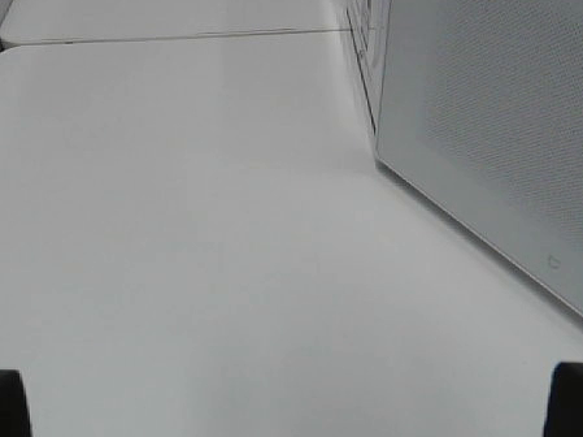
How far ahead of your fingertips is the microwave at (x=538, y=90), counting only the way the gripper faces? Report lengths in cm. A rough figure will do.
27 centimeters.
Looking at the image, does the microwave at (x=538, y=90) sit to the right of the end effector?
Yes.
